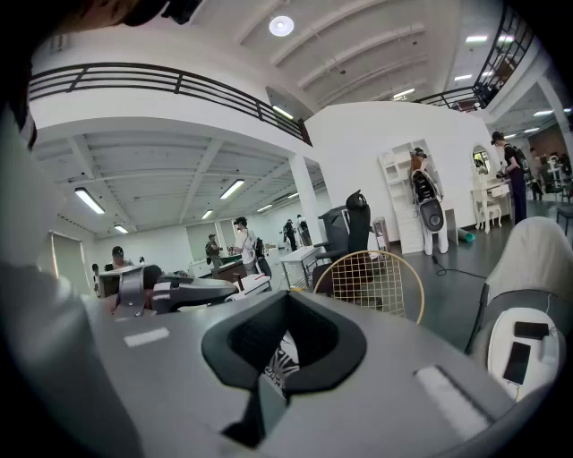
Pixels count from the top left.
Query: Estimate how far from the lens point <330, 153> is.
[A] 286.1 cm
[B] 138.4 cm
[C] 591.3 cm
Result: [A] 286.1 cm
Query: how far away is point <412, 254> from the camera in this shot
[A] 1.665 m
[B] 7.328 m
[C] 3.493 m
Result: [A] 1.665 m
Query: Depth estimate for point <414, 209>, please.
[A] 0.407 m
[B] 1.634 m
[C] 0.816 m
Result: [B] 1.634 m
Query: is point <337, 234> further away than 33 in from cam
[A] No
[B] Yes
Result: [B] Yes
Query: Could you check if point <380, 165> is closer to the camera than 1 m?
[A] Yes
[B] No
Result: [B] No
